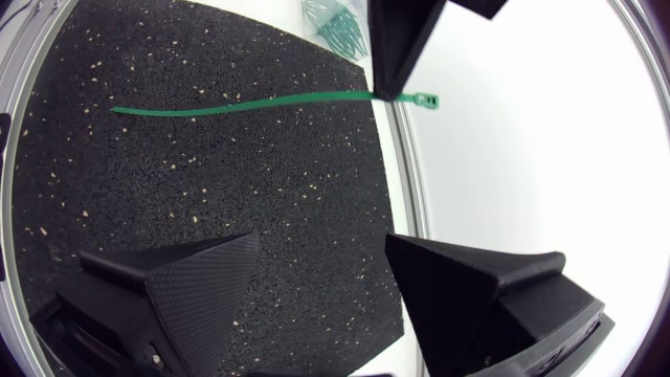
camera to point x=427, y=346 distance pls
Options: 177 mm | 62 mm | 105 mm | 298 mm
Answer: 62 mm
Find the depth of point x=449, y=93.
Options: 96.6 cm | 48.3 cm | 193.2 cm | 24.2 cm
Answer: 48.3 cm
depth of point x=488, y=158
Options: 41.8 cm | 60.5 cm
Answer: 41.8 cm
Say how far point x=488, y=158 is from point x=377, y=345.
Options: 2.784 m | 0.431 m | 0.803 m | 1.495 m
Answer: 0.431 m
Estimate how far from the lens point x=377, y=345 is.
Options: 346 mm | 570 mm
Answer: 346 mm
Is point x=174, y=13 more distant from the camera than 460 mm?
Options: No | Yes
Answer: No
